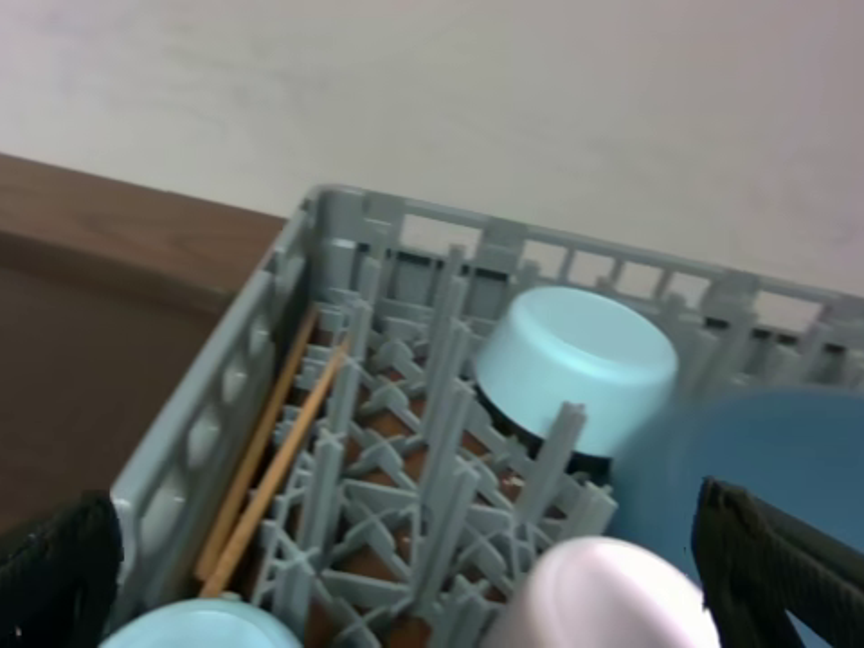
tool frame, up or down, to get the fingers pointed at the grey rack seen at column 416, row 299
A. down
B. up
A.
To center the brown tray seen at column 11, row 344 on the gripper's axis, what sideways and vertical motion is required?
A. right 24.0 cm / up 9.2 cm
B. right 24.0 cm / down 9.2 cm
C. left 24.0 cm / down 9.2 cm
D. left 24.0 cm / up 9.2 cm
C.
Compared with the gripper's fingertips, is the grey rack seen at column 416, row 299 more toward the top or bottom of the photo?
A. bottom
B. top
B.
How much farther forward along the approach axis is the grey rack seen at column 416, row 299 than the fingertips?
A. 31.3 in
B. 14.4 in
B.
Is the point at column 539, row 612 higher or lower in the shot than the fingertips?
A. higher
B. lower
B.
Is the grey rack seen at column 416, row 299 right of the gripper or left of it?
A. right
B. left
A.
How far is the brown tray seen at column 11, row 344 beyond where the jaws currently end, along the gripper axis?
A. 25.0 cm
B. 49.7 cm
A.
